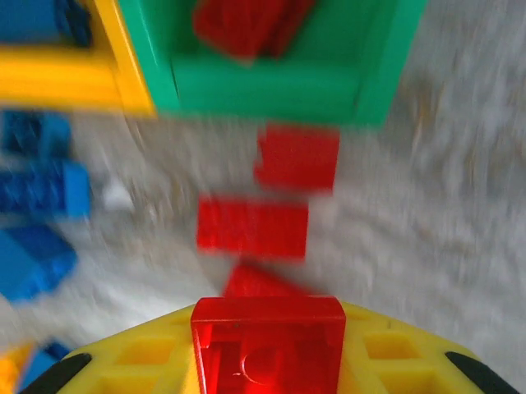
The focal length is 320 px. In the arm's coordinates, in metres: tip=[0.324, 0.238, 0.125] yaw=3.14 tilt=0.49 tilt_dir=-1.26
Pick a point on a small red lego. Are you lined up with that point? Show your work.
Small red lego: at (269, 345)
Going straight down, the gripper lands at: (267, 318)
Gap right in the image ≈ 0.004 m
Gap up in the image ≈ 0.003 m
Image right, in the arm's axes = (cos(yaw), sin(yaw)) = (cos(3.14), sin(3.14)) = (-1.000, 0.002)
Image up, in the arm's axes = (-sin(yaw), cos(yaw)) = (-0.002, -1.000)
Move = gap right × image right + gap up × image up = 0.004 × (-1.000, 0.002) + 0.003 × (-0.002, -1.000) = (-0.004, -0.003) m
Goal = tip + move = (0.324, 0.238) + (-0.004, -0.003) = (0.320, 0.235) m
Length of the move = √((-0.004)² + (-0.003)²) = 0.005 m
Lined up (within 0.02 m)? 0.005 < 0.02, so yes
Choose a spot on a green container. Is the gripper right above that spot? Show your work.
Green container: at (337, 75)
Going straight down, the gripper lands at: (267, 318)
Gap right in the image ≈ 0.026 m
Gap up in the image ≈ 0.093 m
Image right, in the arm's axes = (cos(yaw), sin(yaw)) = (cos(3.14), sin(3.14)) = (-1.000, 0.002)
Image up, in the arm's axes = (-sin(yaw), cos(yaw)) = (-0.002, -1.000)
Move = gap right × image right + gap up × image up = 0.026 × (-1.000, 0.002) + 0.093 × (-0.002, -1.000) = (-0.026, -0.093) m
Goal = tip + move = (0.324, 0.238) + (-0.026, -0.093) = (0.298, 0.145) m
Length of the move = √((-0.026)² + (-0.093)²) = 0.097 m
Lined up (within 0.02 m)? 0.097 ≥ 0.02, so no
